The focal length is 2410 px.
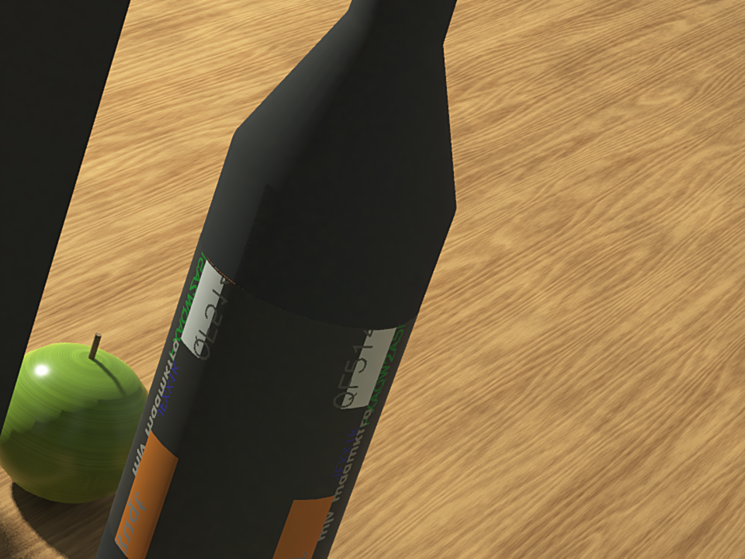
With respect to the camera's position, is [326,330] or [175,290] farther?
[175,290]

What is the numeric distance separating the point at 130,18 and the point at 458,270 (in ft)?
0.966

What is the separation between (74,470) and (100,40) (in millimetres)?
349

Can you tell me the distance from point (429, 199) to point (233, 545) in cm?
13.4

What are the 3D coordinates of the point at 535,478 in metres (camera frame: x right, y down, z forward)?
(0.071, 0.086, 1.048)

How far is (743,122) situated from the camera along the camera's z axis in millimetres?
1605

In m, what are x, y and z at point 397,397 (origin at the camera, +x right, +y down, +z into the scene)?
(0.011, 0.052, 1.075)

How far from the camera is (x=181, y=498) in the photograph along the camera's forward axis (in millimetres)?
791

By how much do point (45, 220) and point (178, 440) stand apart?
0.226 meters

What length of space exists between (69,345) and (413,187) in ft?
0.655

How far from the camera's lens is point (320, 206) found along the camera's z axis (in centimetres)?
74.4

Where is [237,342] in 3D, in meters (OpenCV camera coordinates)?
(-0.043, 0.020, 0.767)

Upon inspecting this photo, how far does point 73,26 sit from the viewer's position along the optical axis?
549mm

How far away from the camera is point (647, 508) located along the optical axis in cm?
105.6

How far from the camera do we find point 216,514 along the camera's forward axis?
0.788 meters

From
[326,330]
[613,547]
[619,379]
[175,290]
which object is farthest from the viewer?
[619,379]

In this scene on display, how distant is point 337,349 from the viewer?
765mm

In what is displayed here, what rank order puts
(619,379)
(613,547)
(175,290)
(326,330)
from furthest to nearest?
1. (619,379)
2. (175,290)
3. (613,547)
4. (326,330)

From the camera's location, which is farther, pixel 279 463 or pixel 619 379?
pixel 619 379

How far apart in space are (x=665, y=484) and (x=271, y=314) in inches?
14.65

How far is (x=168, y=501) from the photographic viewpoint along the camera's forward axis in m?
0.794

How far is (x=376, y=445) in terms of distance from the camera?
102.8cm

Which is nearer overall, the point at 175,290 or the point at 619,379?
the point at 175,290
